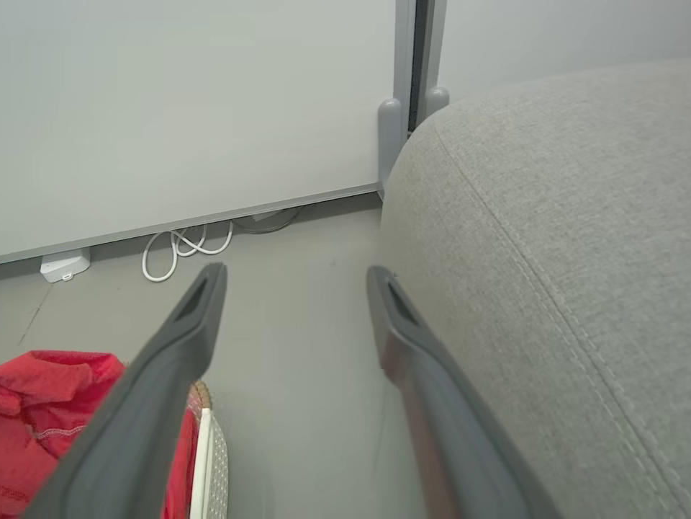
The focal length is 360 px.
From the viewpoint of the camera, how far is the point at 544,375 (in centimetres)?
17.9

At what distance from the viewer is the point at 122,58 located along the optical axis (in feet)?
1.482

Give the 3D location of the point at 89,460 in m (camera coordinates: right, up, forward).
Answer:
(-0.041, -0.032, 0.050)

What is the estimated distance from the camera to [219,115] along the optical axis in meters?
0.541

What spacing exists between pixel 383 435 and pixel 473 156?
0.359m

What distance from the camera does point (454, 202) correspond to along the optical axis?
269mm

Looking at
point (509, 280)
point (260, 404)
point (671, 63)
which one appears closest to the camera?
point (509, 280)

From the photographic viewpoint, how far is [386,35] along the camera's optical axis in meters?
0.520

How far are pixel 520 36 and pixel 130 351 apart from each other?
2.660 ft

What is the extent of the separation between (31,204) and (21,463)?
53.0cm

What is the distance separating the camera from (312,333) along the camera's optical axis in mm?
571

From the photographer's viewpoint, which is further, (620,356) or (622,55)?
(622,55)

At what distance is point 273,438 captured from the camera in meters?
0.459

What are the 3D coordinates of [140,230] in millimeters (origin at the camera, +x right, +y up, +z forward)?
(-413, 59, 659)

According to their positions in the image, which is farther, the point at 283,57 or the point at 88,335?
the point at 88,335

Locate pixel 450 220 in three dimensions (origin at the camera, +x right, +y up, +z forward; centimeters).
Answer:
(7.5, 2.9, 26.7)

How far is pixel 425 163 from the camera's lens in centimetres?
31.8

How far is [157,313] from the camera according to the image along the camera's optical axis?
60.6 cm

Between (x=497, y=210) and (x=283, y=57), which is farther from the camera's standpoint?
(x=283, y=57)

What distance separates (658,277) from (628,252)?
0.018 metres

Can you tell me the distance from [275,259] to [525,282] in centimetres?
54.1

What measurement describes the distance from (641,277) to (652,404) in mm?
59

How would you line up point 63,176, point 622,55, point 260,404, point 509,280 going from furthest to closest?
point 622,55 > point 63,176 > point 260,404 > point 509,280
